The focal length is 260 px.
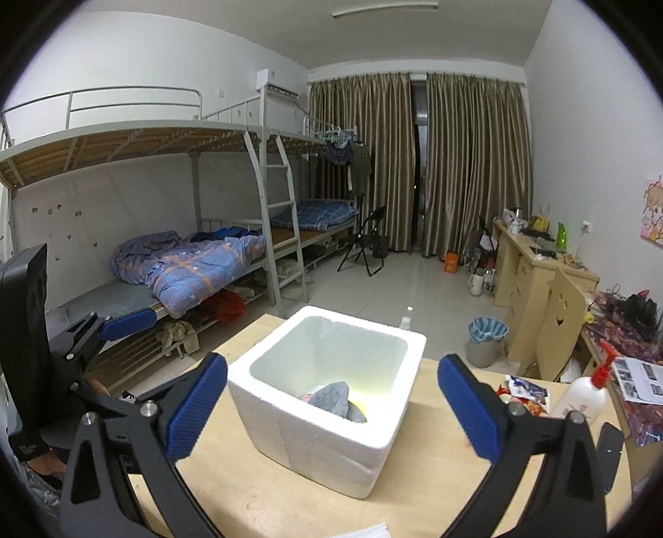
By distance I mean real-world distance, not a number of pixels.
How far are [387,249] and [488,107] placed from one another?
2567 millimetres

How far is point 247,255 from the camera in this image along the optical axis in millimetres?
1632

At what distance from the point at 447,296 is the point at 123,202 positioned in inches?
123.38

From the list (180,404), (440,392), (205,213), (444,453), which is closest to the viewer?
(180,404)

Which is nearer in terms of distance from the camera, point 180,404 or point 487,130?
point 180,404

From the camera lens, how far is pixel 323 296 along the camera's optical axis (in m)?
2.385

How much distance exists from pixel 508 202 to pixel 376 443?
3598 millimetres

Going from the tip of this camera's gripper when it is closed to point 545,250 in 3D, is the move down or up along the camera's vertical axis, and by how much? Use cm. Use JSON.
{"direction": "up", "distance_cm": 26.5}

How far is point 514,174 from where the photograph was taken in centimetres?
246.2

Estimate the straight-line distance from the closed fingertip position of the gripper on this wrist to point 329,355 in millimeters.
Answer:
246

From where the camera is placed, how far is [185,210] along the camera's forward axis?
2.146 meters

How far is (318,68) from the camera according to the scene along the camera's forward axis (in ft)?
10.134

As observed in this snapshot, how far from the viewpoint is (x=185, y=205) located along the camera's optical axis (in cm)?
214.5

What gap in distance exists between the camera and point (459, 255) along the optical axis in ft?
10.357

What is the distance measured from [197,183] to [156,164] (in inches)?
20.33

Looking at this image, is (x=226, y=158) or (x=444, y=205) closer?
(x=226, y=158)

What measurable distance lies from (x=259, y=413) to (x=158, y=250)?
188.9 centimetres

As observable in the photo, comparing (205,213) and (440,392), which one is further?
(205,213)

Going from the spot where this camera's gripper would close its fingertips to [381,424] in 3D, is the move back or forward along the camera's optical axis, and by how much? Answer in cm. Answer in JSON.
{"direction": "forward", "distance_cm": 5.7}

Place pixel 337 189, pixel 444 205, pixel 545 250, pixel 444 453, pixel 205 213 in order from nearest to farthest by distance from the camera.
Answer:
pixel 444 453 < pixel 545 250 < pixel 205 213 < pixel 444 205 < pixel 337 189

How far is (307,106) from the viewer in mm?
3396

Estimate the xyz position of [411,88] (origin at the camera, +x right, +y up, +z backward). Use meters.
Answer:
(1.115, 2.721, -2.673)

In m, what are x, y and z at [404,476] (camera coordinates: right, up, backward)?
(0.097, -0.263, -0.257)

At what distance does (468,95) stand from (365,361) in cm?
373.2

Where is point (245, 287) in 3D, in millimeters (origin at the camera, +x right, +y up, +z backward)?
(-751, -49, -2138)

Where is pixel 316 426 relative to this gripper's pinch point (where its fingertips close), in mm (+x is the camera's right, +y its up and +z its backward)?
(-14, -84, -58)

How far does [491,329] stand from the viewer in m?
1.442
